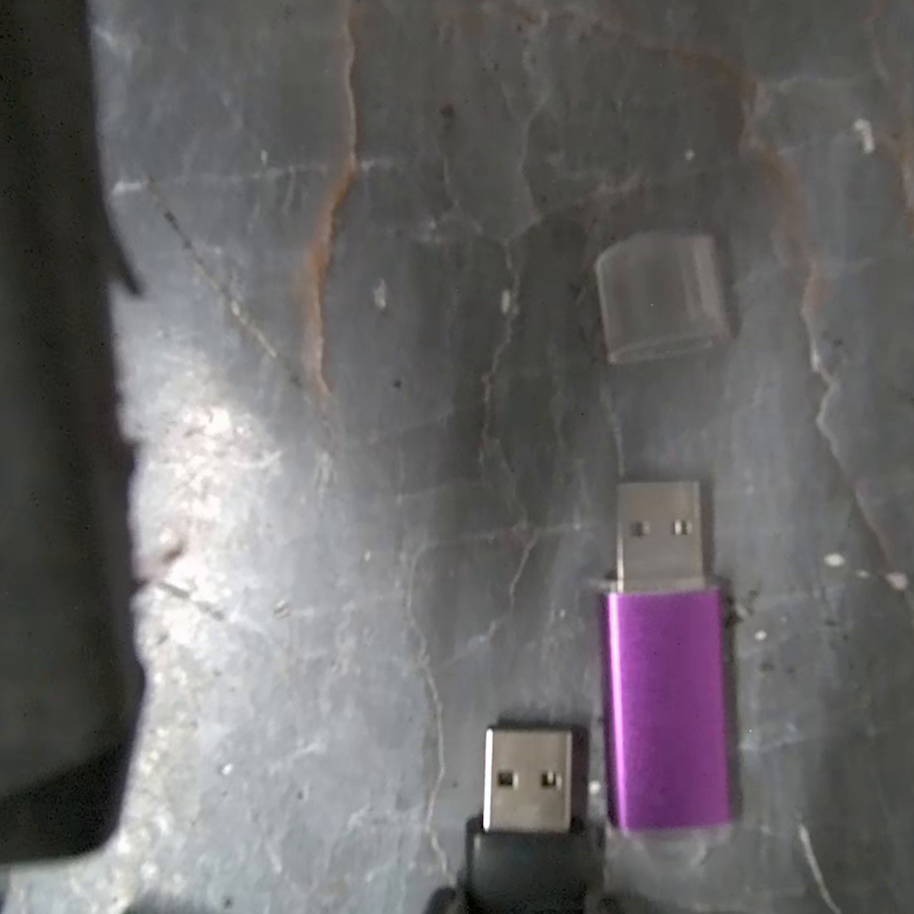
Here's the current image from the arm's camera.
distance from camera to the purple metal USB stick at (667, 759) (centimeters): 9.0
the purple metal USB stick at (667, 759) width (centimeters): 1.6
